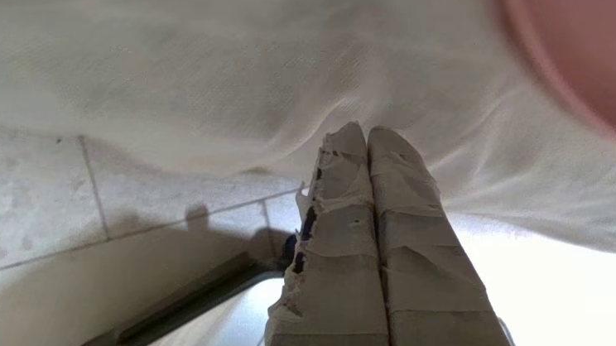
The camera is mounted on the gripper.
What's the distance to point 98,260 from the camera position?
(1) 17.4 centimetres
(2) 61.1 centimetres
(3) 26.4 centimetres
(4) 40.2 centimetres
2
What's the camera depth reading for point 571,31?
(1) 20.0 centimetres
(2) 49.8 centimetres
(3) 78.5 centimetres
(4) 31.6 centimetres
1
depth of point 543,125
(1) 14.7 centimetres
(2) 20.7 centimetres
2
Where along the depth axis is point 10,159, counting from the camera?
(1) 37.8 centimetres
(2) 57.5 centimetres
2
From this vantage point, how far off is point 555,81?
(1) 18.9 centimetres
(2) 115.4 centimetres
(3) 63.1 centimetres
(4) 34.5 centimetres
1
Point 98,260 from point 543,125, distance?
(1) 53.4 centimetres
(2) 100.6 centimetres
1
